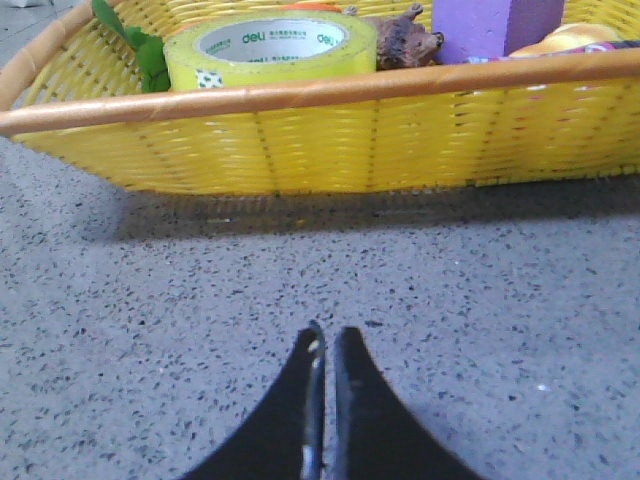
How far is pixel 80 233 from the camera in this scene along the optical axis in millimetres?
229

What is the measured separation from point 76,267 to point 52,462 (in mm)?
89

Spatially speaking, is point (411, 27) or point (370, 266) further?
point (411, 27)

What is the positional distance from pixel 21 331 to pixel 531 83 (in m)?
0.203

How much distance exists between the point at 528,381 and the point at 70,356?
0.153m

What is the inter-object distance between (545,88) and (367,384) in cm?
13.3

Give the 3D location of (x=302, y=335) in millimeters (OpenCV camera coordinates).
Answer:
(-5, 23, 108)

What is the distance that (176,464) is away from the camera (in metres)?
0.140

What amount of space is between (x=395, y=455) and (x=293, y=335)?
108 mm

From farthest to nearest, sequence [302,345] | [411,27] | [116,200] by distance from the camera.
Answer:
[411,27] > [116,200] > [302,345]

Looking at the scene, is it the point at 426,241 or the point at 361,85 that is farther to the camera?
the point at 426,241

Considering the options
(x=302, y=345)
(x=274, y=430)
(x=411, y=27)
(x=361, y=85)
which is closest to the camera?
(x=274, y=430)

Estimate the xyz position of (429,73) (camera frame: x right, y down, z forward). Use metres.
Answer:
(0.036, -0.053, 0.167)

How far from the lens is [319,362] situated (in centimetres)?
9.6

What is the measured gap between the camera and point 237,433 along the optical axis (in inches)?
2.92

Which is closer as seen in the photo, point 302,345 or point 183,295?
point 302,345

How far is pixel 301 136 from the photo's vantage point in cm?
19.0

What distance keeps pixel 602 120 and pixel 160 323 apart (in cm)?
18.4

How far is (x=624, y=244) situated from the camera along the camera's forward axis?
0.200 m

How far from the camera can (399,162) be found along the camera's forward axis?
20.9 centimetres

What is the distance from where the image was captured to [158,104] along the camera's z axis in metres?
0.172

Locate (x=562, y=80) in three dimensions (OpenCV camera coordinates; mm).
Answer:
(81, -51, 167)

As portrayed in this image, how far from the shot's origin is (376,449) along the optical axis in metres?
0.069
